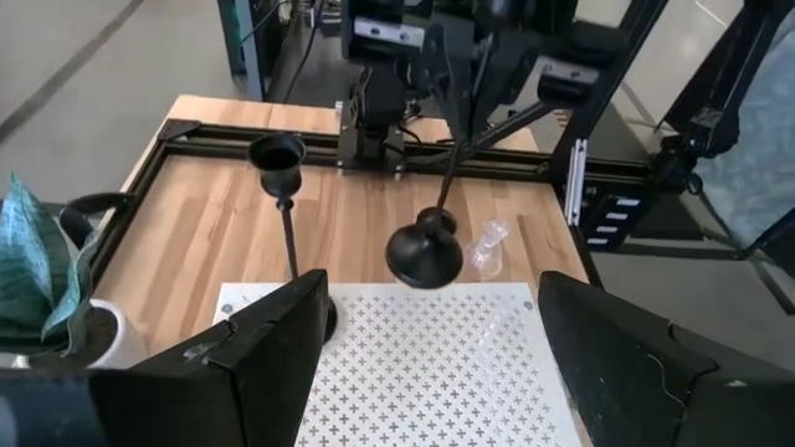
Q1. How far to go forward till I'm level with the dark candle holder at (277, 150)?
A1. Approx. 13.8 centimeters.

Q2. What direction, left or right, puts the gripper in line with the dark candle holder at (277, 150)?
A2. The dark candle holder at (277, 150)? left.

